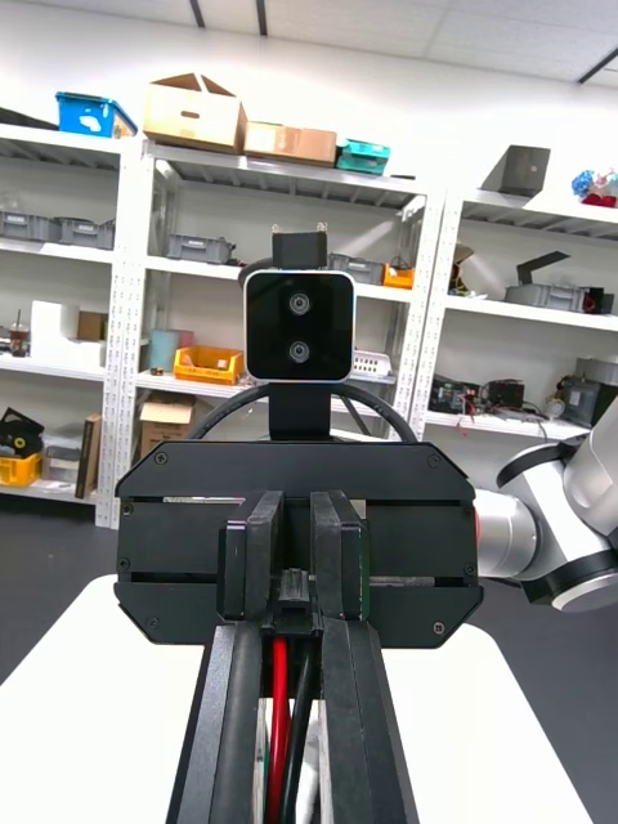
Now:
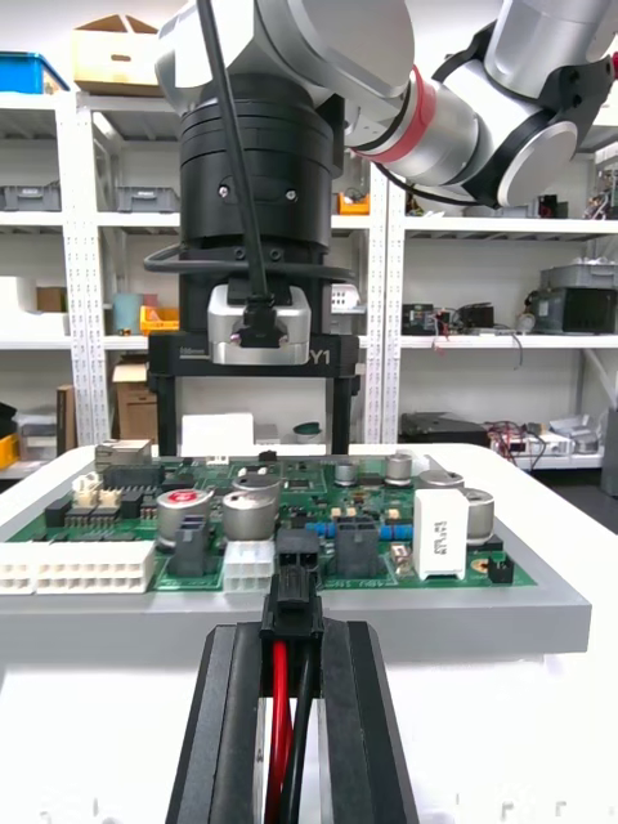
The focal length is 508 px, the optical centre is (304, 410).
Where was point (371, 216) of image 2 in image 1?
[413, 291]
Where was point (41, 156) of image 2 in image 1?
[102, 184]
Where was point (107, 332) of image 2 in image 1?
[140, 369]
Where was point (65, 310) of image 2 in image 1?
[103, 340]
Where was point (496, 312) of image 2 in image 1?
[526, 390]
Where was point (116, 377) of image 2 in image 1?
[144, 416]
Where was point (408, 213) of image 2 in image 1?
[451, 291]
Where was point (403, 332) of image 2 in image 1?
[430, 408]
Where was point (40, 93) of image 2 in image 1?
[108, 136]
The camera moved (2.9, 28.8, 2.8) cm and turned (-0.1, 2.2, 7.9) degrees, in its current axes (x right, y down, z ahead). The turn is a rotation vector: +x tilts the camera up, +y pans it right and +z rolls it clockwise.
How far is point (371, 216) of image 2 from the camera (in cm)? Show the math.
In image 1: (413, 291)
Lens distortion: small
Corrected for the turn = (413, 291) rotated by (0.1, -2.2, -7.9) degrees = (376, 278)
Disparity in y = 278 - 216 = 62 px
Pixels from centre = 278 - 410 = -132 px
Depth = (focal length * move down - pixels from centre * move ahead) / disparity = (508 * 28.8 - (-132) * 2.8) / 62 = (14630.4 - (-369.6)) / 62 = 15000 / 62 = 241.9 cm
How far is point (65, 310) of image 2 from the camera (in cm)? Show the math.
In image 1: (103, 340)
Lens distortion: small
Corrected for the turn = (103, 340) rotated by (0.1, -2.2, -7.9) degrees = (72, 368)
Disparity in y = 368 - 310 = 58 px
Pixels from centre = 368 - 410 = -42 px
Depth = (focal length * move down - pixels from centre * move ahead) / disparity = (508 * 28.8 - (-42) * 2.8) / 58 = (14630.4 - (-117.6)) / 58 = 14748 / 58 = 254.3 cm
